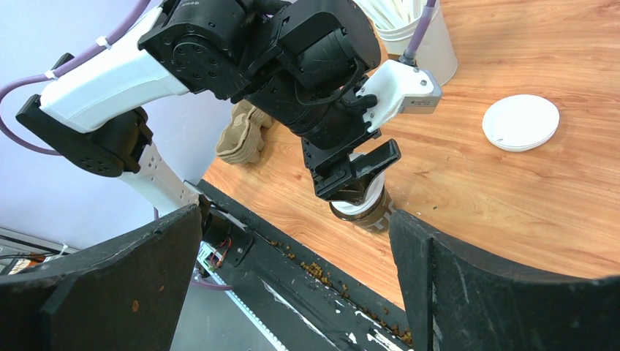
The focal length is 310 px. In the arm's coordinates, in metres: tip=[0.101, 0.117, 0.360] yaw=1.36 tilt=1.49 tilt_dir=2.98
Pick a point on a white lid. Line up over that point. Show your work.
White lid: pixel (522, 117)
Going straight down, the gripper lands at: (453, 321)
Offset right in the picture ≈ 0.164 m
Offset up in the picture ≈ 0.252 m
Picture right, in the arm's axes = (cos(yaw), sin(yaw)) = (cos(1.36), sin(1.36)) = (0.209, 0.978)
Picture up, in the arm's axes = (-sin(yaw), cos(yaw)) = (-0.978, 0.209)
Move = offset right × picture right + offset up × picture up = 0.164 × (0.209, 0.978) + 0.252 × (-0.978, 0.209) = (-0.212, 0.213) m
New position = tip + move = (0.101, 0.117) + (-0.212, 0.213) = (-0.111, 0.330) m
Length of the move = √((-0.212)² + 0.213²) = 0.301 m
Lined up to begin with (within 0.02 m)? 0.301 ≥ 0.02, so no
